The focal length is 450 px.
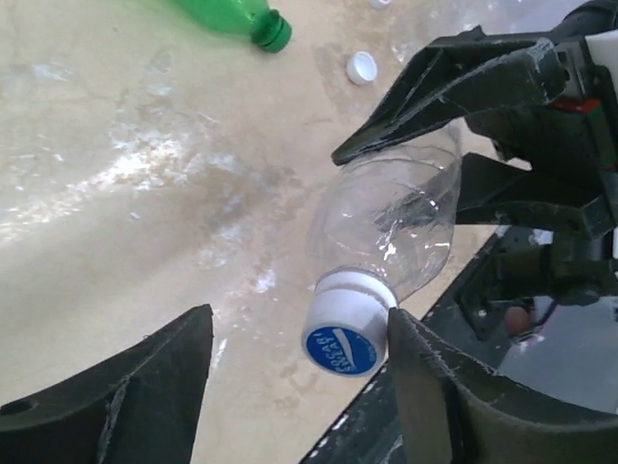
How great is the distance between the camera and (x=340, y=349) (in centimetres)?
15.2

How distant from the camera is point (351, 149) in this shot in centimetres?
23.9

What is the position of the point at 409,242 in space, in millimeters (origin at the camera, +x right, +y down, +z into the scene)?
(39, 4, 172)

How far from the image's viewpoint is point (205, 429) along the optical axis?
0.322 metres

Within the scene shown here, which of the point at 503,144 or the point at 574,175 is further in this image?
the point at 503,144

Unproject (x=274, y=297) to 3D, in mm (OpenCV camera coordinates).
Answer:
(-28, 55, 372)

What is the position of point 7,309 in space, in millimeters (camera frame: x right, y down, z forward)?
(-178, 46, 265)

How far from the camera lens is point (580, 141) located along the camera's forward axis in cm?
17.9

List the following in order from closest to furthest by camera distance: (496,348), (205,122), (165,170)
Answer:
(165,170), (205,122), (496,348)

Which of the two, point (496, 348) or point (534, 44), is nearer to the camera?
point (534, 44)

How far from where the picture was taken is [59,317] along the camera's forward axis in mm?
280

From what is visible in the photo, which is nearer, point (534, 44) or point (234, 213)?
point (534, 44)

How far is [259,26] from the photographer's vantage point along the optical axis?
37.8cm

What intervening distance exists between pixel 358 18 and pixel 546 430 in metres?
0.509

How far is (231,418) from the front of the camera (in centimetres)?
33.4

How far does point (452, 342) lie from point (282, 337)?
22.0cm

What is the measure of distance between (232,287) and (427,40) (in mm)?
394

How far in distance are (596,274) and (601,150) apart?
314mm

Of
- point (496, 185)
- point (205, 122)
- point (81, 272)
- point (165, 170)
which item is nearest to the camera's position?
point (496, 185)

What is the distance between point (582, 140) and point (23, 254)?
0.306m

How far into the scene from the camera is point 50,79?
29.8cm

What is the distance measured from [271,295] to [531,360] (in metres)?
0.404

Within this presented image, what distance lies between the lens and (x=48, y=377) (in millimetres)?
272
